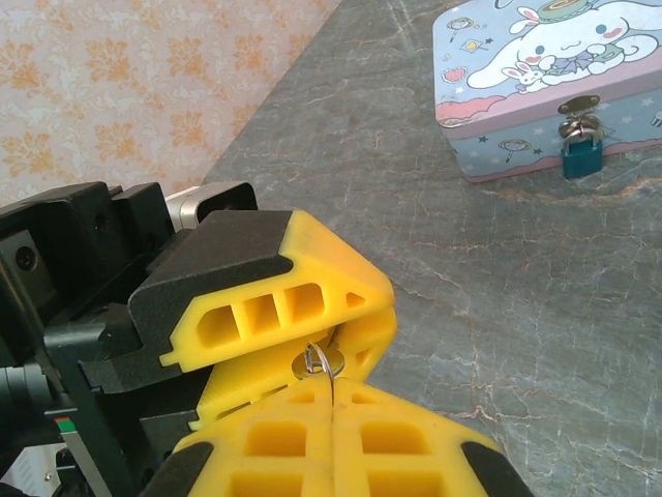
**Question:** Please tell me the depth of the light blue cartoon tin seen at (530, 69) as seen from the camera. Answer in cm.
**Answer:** 26.7cm

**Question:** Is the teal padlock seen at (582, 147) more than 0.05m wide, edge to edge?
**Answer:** no

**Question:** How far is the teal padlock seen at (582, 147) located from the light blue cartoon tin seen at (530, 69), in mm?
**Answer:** 65mm

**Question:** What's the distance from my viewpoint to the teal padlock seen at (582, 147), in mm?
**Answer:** 276mm

